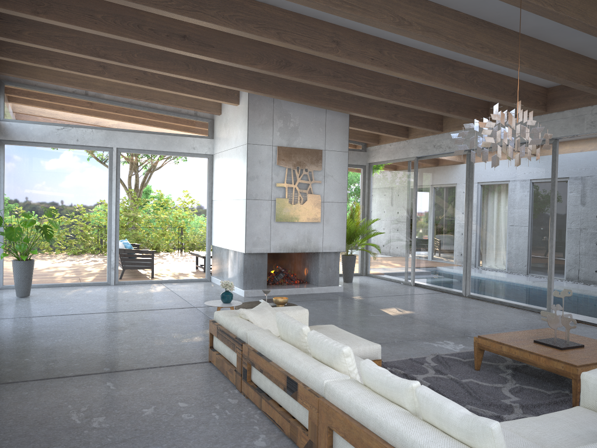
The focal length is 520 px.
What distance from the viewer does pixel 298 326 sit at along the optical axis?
12.6 feet

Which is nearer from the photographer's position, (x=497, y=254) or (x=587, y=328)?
(x=587, y=328)

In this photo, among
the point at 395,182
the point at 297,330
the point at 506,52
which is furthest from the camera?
the point at 395,182

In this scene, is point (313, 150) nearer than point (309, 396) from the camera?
No

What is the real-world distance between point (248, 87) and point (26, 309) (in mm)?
4740

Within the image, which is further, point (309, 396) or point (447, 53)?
point (447, 53)

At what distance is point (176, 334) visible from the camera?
6242mm

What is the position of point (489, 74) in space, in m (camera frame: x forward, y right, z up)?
(7.44, 2.75, 2.14)

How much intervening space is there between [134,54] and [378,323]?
522 cm

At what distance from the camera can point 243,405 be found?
402 centimetres

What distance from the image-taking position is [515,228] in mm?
8679

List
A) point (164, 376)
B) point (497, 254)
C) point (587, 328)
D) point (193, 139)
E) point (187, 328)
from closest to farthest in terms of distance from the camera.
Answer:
point (164, 376) < point (187, 328) < point (587, 328) < point (497, 254) < point (193, 139)

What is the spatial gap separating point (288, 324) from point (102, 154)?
7383mm

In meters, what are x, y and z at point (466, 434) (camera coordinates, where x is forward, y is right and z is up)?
(2.24, 0.72, -0.91)

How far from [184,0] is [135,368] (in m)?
3.82

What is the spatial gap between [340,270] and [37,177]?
6.79 metres

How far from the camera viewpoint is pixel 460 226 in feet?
32.3

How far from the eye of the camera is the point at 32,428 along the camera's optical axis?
3.51 meters

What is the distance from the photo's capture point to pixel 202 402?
4067mm

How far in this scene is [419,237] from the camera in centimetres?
1095

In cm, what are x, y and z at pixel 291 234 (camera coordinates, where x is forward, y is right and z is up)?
(943, -13, -20)

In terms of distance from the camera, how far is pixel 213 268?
1087cm

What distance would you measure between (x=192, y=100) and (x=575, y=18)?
714 centimetres
